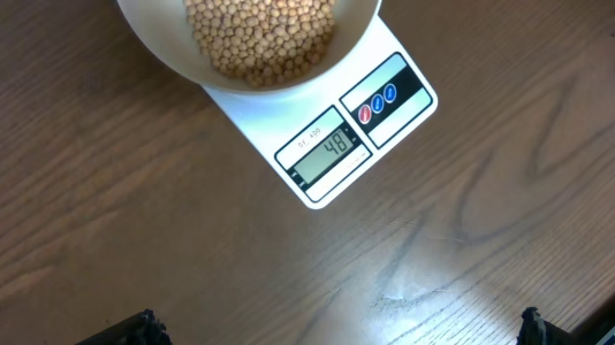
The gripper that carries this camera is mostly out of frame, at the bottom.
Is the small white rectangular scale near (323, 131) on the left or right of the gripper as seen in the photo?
Left.
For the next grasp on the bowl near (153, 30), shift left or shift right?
Left.
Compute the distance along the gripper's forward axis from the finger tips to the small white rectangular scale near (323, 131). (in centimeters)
24 centimeters.
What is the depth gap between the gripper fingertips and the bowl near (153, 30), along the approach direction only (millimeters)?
192 millimeters.
